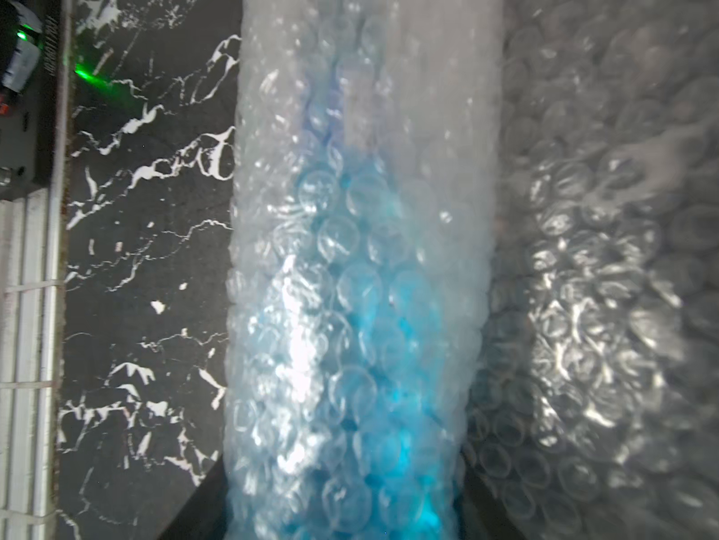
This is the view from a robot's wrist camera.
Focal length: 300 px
what is distance of the spot at [223, 32] to the camera
In mm, please.
160 mm
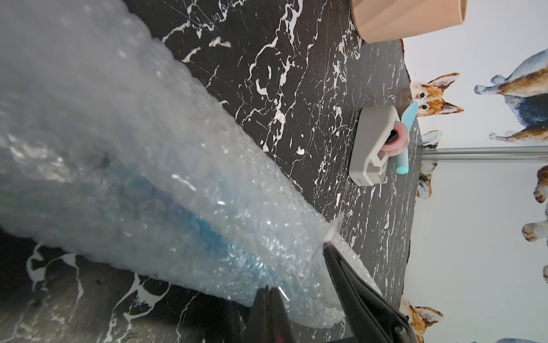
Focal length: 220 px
what is distance of the spot at [469, 299] to the camera
In mm, please.
594 mm
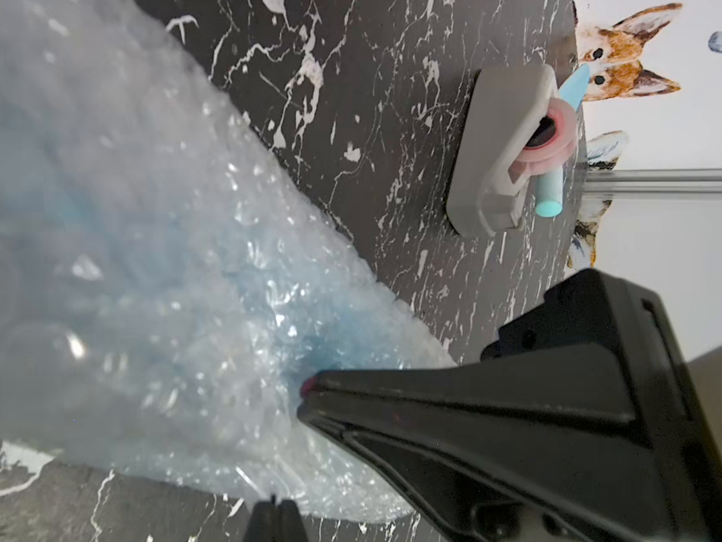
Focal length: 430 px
what is distance of the spot at [669, 338] to the camera
In mm, please.
132 mm
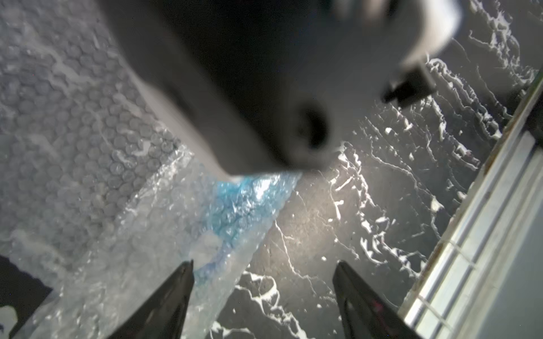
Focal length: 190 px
what is distance of the spot at [431, 235] to the camera
In mm, please.
226 mm
